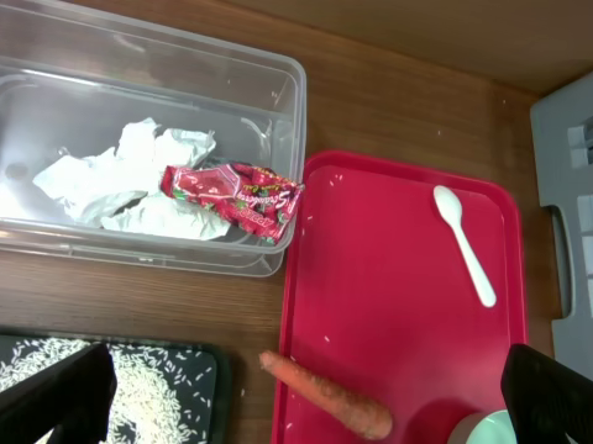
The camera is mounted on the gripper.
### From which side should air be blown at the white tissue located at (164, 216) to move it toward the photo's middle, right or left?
left

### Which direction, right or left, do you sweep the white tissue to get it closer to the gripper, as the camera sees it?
right

